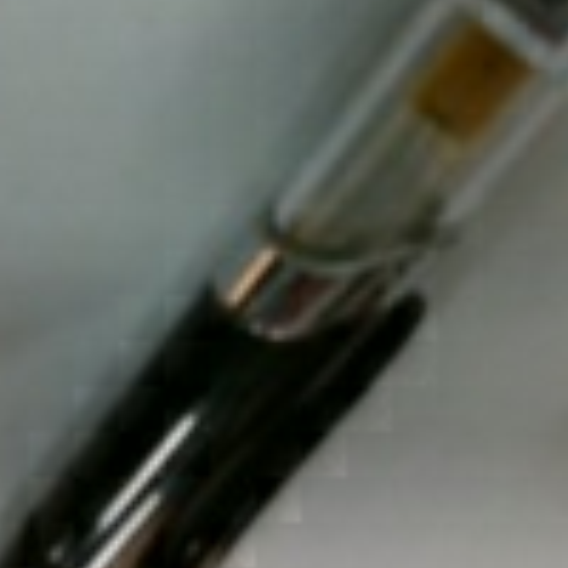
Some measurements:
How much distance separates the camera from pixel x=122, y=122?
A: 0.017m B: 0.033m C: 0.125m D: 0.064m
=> D: 0.064m
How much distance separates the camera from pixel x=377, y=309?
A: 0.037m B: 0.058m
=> B: 0.058m
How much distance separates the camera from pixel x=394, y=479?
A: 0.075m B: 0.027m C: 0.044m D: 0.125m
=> A: 0.075m
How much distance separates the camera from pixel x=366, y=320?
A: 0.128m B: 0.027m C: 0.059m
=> C: 0.059m
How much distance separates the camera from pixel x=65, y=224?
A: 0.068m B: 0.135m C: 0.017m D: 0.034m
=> A: 0.068m
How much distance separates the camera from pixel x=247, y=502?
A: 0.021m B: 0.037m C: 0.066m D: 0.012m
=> C: 0.066m
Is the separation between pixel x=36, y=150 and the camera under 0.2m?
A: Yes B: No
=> A: Yes
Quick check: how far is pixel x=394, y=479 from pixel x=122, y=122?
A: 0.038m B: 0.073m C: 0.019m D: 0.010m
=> A: 0.038m
